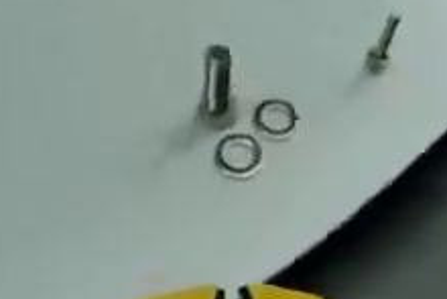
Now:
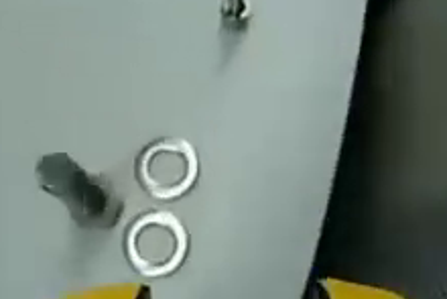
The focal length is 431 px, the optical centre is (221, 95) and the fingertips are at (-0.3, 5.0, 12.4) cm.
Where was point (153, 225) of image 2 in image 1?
[245, 146]
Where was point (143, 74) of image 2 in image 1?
[297, 61]
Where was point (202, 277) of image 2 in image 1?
[256, 193]
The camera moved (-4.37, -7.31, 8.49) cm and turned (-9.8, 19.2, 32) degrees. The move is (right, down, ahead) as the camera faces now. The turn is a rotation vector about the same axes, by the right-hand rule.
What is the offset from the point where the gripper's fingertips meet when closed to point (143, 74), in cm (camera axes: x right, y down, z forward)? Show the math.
Match in image 1: (297, 61)
Lens distortion: small
With the camera's turn undone = (297, 61) rotated by (9.8, -19.2, -32) degrees = (107, -9)
Disparity in y = -9 − 74 = -83 px
Pixels from centre = -9 − 95 = -104 px
Depth = (focal length × move down − pixels from centre × move ahead) / disparity = (431 × (-7.31) − (-104) × 8.49) / (-83) = (-3150.61 − (-882.96)) / (-83) = -2267.65 / (-83) = 27.3 cm
Right of the camera = (x − centre x) × depth / focal length = (143 − 221) × 27.3 / 431 = -4.9 cm
Down from the camera = (y − centre y) × depth / focal length = (74 − 95) × 27.3 / 431 = -1.3 cm
From the fingertips = (right, down, depth) − fingertips = (-4.9, -1.3, 27.3) − (-0.3, 5.0, 12.4) = (-4.6, -6.3, 14.9) cm
Is that point where the fingertips would close? no
